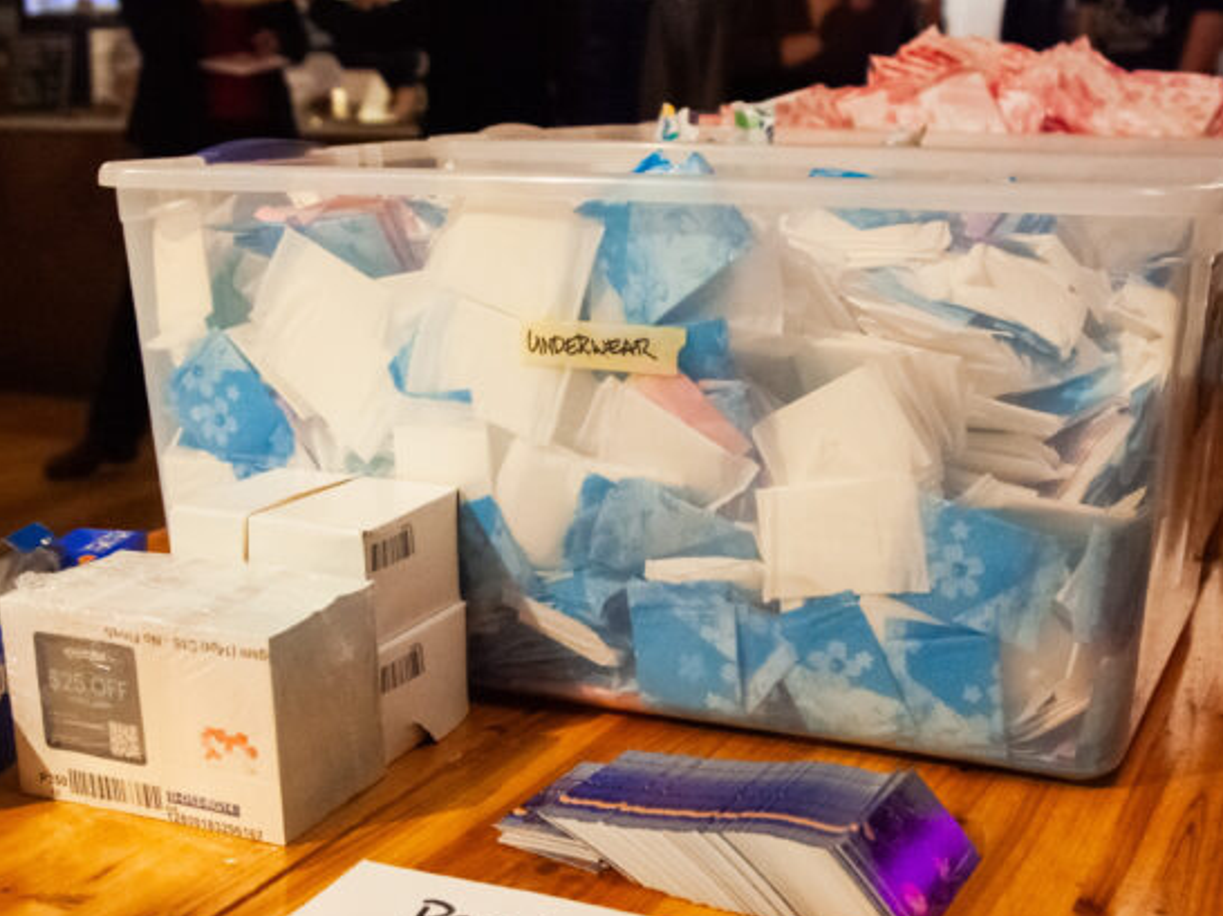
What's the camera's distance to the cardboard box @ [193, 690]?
103.9 cm
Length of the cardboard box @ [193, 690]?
17.6 cm
